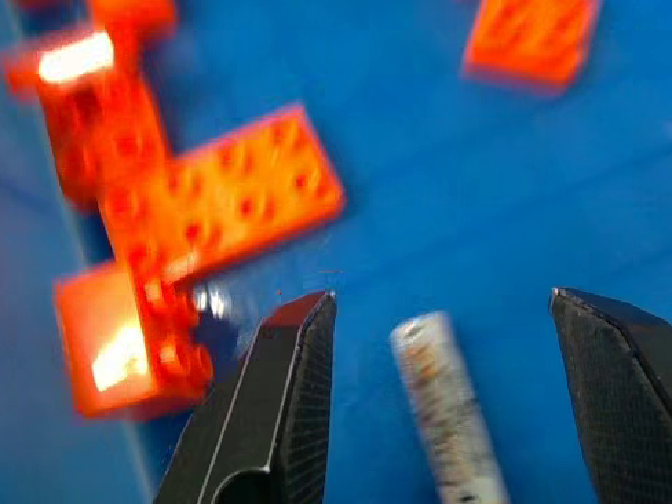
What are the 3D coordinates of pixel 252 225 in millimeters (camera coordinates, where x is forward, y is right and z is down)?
(144, -22, -7)

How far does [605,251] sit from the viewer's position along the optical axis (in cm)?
14.6

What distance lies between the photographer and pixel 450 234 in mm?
150

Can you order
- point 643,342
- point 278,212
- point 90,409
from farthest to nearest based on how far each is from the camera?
point 278,212, point 90,409, point 643,342

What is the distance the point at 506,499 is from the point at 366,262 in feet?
0.224

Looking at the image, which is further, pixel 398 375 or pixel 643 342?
pixel 398 375

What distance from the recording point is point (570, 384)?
9.7cm

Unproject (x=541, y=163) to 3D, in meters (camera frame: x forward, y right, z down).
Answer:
(0.156, 0.060, -0.026)

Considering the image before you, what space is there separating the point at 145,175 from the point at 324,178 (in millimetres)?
48

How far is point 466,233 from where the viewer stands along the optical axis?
0.149 m

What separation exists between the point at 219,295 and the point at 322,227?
0.033 metres

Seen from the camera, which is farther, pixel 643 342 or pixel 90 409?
pixel 90 409

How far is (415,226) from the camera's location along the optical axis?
151 mm

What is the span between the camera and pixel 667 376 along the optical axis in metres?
0.066

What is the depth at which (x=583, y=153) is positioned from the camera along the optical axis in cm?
15.6

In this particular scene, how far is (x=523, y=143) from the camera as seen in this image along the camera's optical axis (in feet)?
0.519

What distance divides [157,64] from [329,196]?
0.073 meters

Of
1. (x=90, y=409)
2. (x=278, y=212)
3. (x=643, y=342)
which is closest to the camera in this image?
(x=643, y=342)

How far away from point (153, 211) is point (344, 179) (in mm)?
53

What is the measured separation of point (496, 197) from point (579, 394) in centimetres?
7.4

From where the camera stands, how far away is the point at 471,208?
152mm

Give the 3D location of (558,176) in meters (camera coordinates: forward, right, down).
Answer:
(0.155, 0.064, -0.022)

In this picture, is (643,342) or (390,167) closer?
(643,342)
